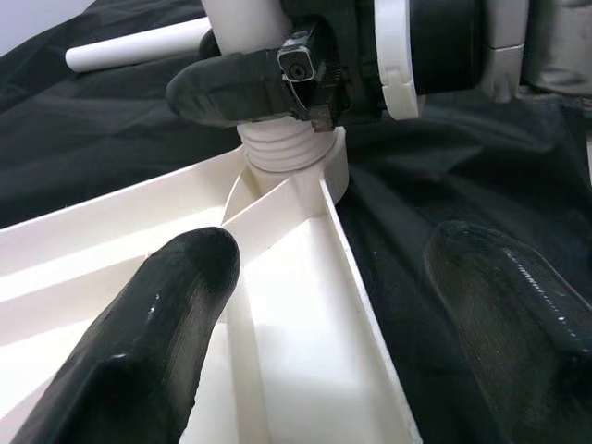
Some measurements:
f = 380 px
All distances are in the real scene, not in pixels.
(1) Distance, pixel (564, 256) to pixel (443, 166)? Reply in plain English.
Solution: ~3.1 in
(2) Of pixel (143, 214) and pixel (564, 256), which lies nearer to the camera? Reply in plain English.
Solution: The nearer one is pixel (564, 256).
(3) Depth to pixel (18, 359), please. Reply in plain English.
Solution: Its depth is about 7.5 in.
